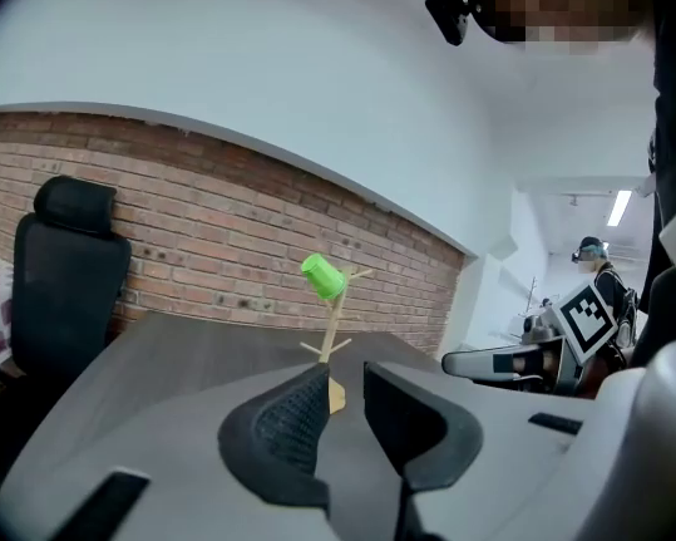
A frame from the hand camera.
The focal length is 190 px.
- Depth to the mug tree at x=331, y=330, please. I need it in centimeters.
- approx. 43.6 cm
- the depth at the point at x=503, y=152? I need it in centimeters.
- approx. 123.6 cm
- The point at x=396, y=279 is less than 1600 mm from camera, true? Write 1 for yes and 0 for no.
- 1
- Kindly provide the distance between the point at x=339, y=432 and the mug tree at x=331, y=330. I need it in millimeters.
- approx. 228 mm
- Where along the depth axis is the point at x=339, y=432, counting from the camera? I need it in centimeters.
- approx. 33.4 cm
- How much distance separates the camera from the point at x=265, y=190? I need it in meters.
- approx. 0.712 m
